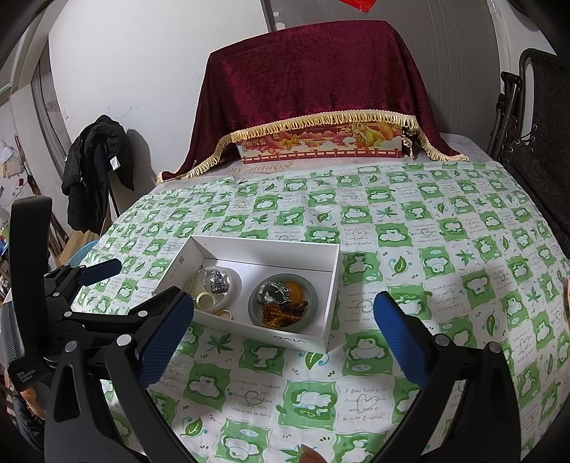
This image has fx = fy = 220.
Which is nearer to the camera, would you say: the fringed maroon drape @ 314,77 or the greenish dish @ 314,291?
greenish dish

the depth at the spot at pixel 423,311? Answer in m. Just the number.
0.170

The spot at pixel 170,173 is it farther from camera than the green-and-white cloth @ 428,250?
yep

